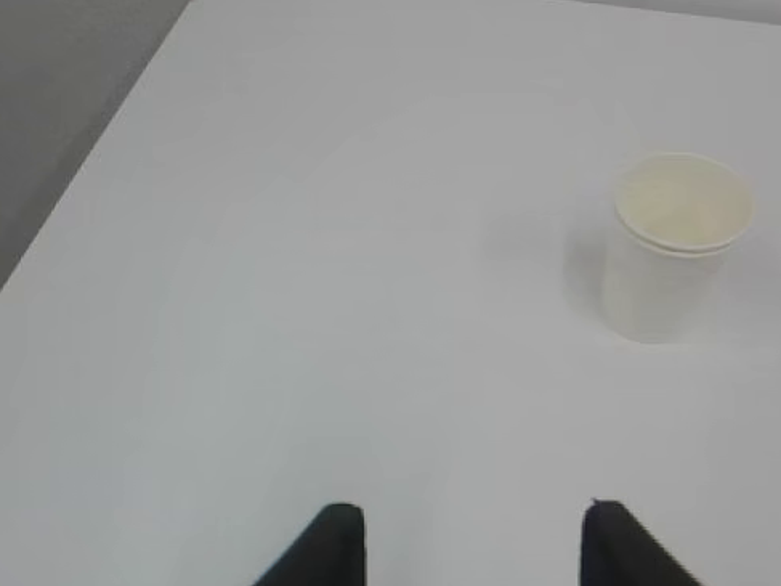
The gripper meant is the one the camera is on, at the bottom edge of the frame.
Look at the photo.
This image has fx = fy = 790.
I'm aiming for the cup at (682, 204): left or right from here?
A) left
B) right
B)
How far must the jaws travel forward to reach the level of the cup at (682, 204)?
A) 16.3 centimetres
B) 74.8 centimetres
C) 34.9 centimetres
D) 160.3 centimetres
C)
